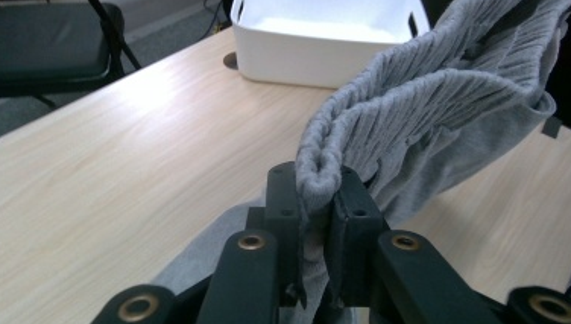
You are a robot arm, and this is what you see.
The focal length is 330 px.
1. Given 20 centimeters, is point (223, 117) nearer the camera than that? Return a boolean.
False
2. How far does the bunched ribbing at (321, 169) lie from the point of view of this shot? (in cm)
About 9.6 centimeters from the camera.
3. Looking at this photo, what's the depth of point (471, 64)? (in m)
0.168 meters from the camera.
